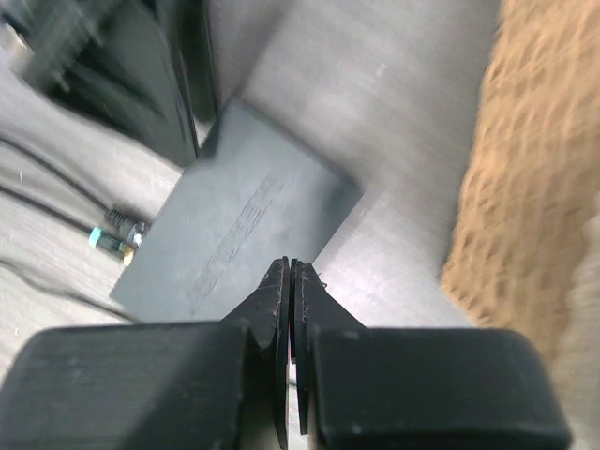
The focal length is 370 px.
Between the point at (x=87, y=281) and the point at (x=182, y=159), how far is it in cm? 14.3 cm.
what depth is the point at (x=87, y=281) at
[cm] 27.6 cm.
I want to know how far the point at (x=428, y=208) is from the camera. [cm] 24.3 cm.
Find the depth of the point at (x=47, y=164). [cm] 26.2 cm.
the camera and the point at (x=53, y=211) more than 48 cm apart? (Y/N) N.
